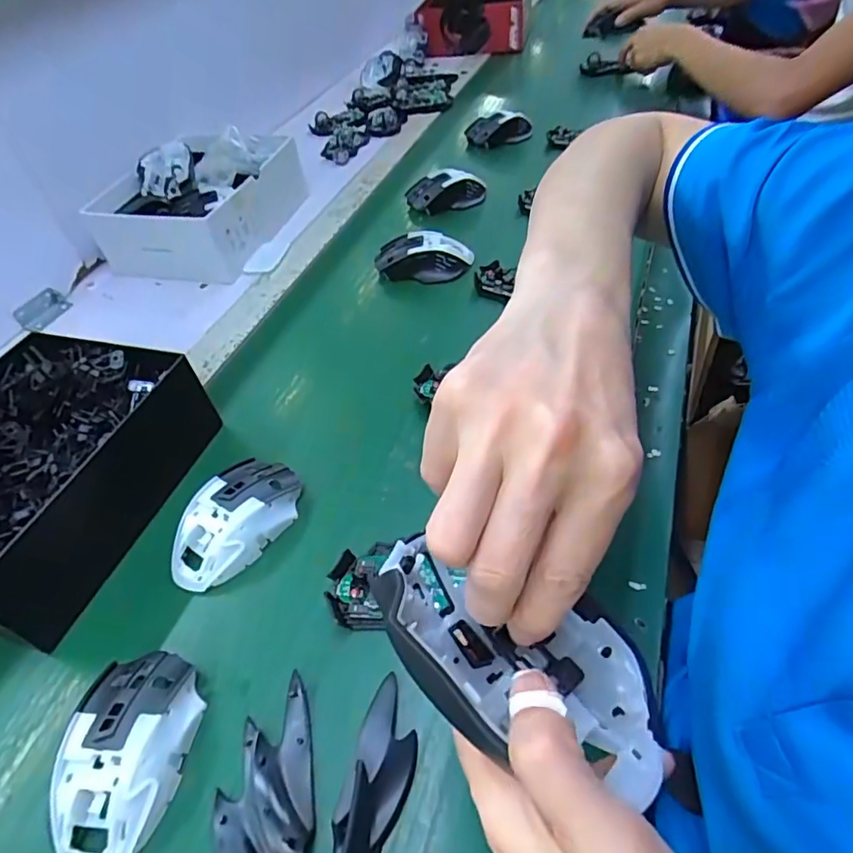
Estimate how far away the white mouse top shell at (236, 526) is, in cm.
44.1
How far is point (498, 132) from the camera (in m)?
0.877
